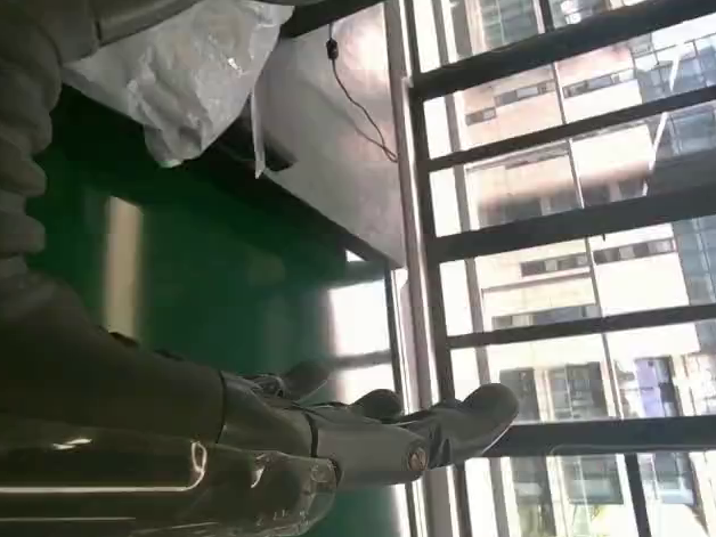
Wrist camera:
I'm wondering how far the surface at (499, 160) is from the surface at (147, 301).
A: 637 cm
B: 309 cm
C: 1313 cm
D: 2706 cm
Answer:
B
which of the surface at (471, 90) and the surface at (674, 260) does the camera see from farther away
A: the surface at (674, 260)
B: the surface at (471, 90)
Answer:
B
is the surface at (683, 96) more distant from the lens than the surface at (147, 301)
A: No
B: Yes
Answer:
B
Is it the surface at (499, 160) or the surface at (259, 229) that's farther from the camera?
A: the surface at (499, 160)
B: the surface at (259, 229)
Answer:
A
